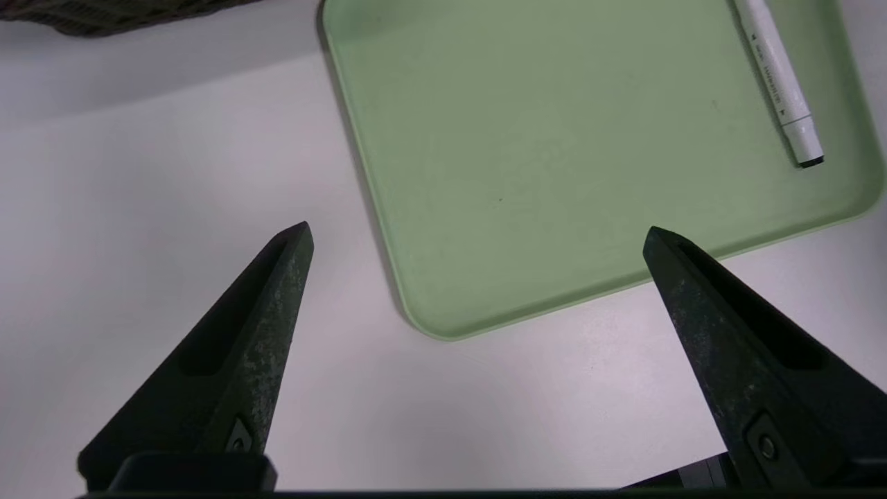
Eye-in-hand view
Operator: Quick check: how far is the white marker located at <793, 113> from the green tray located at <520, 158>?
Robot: 8.2 inches
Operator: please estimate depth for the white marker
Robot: 13.0 inches
